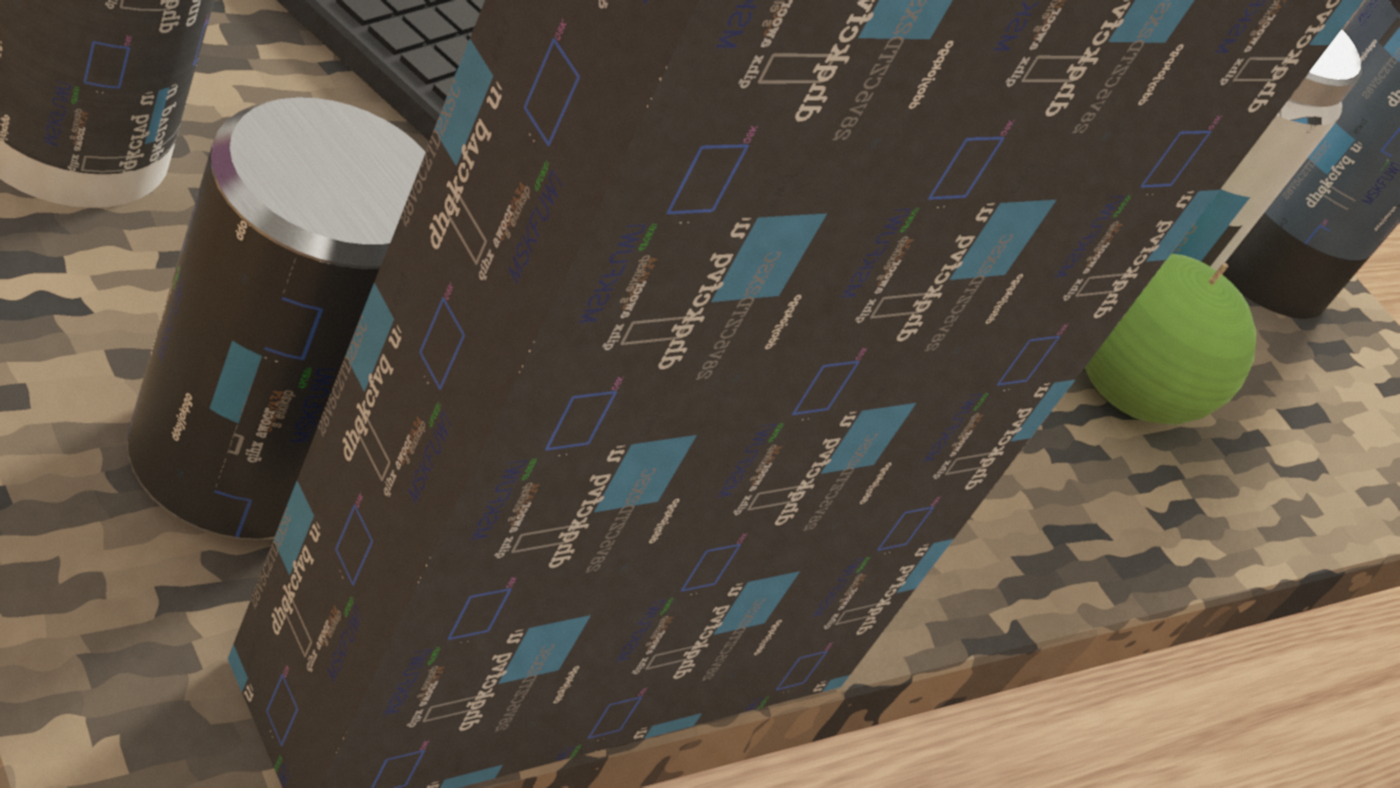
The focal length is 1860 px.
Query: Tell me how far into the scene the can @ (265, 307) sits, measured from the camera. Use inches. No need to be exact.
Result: 19
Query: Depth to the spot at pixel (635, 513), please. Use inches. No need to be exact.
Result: 18
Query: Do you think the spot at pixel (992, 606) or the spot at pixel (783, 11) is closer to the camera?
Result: spot at pixel (783, 11)
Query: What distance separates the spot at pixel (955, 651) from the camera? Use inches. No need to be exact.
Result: 25
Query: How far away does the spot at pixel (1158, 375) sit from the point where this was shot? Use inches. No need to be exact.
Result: 29
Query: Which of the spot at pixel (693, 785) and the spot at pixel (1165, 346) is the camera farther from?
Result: spot at pixel (693, 785)
